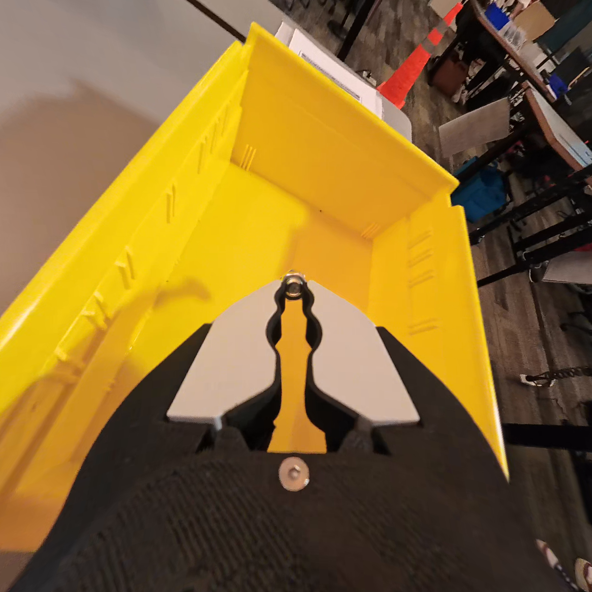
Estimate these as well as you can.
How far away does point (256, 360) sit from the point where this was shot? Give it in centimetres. 8.1 centimetres
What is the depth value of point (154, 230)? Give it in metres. 0.132 metres
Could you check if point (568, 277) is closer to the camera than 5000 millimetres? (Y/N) Y
